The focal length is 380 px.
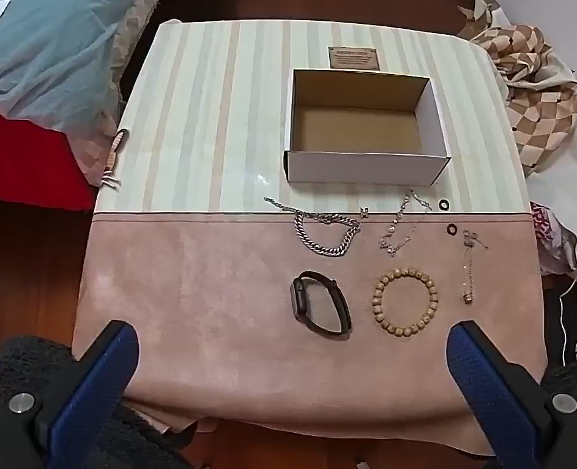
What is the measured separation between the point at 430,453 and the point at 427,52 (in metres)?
0.825

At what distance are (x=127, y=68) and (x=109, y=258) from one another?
1.455ft

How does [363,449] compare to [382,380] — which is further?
[363,449]

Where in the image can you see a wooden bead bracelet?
[405,303]

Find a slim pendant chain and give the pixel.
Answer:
[469, 266]

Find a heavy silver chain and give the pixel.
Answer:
[327,229]

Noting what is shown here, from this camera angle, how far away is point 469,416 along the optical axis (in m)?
0.367

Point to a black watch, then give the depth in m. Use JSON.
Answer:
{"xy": [321, 303], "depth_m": 0.400}

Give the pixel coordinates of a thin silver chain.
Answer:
(401, 223)

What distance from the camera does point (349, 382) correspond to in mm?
370

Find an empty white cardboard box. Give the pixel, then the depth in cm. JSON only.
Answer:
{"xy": [364, 128], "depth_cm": 47.0}

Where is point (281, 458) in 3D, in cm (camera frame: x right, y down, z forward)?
(-1.6, 49.2, 71.9)

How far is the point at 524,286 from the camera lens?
39.8 cm

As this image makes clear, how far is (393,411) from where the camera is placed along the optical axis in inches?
14.15

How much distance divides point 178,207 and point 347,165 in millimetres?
205

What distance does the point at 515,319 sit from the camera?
1.263 ft

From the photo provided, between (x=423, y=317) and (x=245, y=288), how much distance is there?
19.8 centimetres

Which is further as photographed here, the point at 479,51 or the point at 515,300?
the point at 479,51

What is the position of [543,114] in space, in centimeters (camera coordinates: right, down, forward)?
(64.4, -29.1, 75.2)

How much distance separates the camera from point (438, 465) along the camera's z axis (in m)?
0.703

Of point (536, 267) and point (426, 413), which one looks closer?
point (426, 413)

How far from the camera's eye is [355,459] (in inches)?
28.19

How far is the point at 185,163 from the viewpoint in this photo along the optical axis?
458mm
